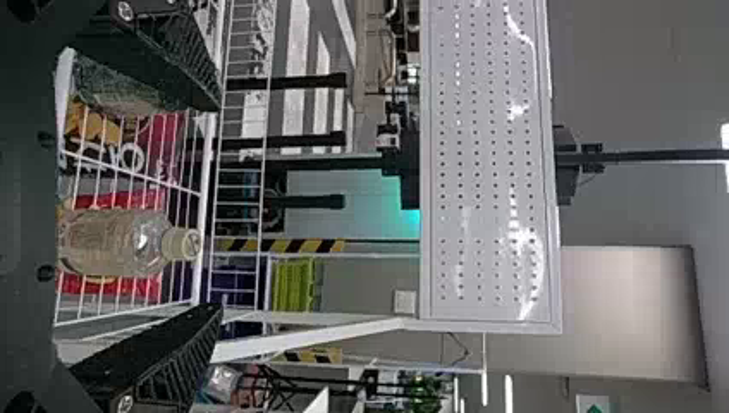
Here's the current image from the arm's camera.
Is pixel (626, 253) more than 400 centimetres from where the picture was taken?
no
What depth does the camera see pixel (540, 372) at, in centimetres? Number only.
198
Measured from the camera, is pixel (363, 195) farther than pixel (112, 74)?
yes
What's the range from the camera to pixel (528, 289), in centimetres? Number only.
51
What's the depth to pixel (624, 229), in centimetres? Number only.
244
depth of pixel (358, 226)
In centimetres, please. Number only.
228
